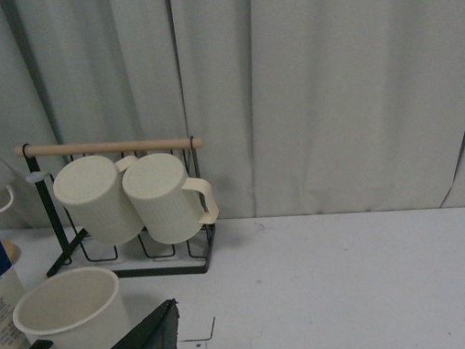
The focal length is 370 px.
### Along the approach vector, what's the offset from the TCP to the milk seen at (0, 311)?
The milk seen at (0, 311) is 17.3cm ahead.

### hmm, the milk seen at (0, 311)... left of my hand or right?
The answer is left.

